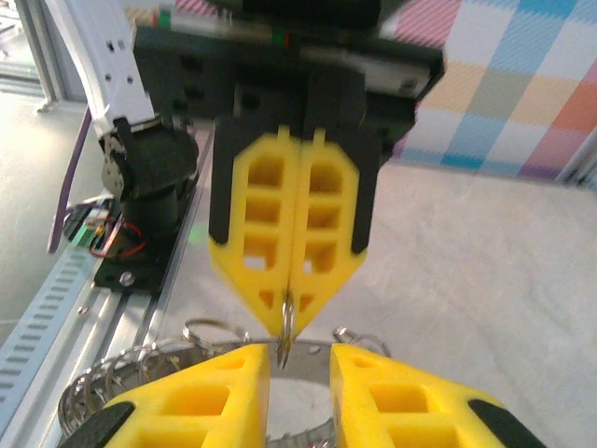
The surface at [562, 68] and the surface at [554, 405] sit about 561 millimetres from each other.
distance from the surface at [578, 222] to the surface at [354, 208] is roughly 667 millimetres
By my estimate, the surface at [92, 257] is 408 millimetres from the camera.
In this image, the depth of the surface at [554, 405] is roughly 359 millimetres.
Looking through the camera, the surface at [550, 370] is about 388 millimetres away.
